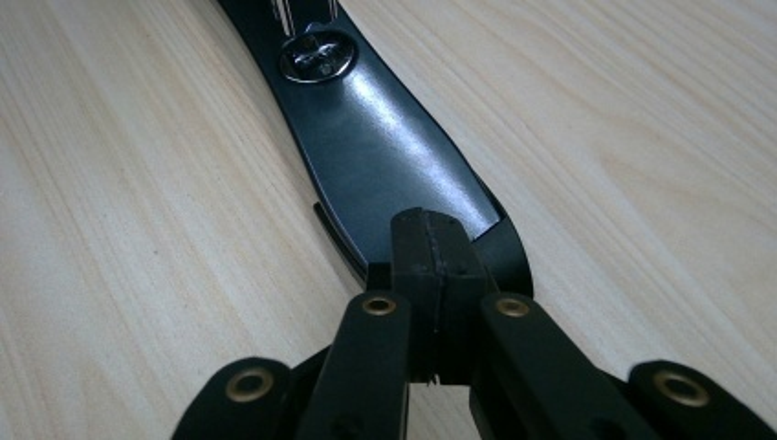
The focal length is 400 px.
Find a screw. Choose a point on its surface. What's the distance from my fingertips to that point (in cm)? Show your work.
Where the fingertips would meet: at (419, 243), depth ≈ 11.2 cm
Screw: at (316, 55), depth ≈ 13.9 cm
Forward = object depth - fingertip depth = 13.9 - 11.2 = 2.7 cm
Right of the fingertips ≈ -3.4 cm
Down from the fingertips ≈ -6.4 cm
Total distance = √(forward² + right² + down²) = √(2.7² + (-3.4)² + (-6.4)²) = 7.7 cm
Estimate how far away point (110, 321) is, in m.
0.121
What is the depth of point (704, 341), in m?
0.121
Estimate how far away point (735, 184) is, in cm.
14.1
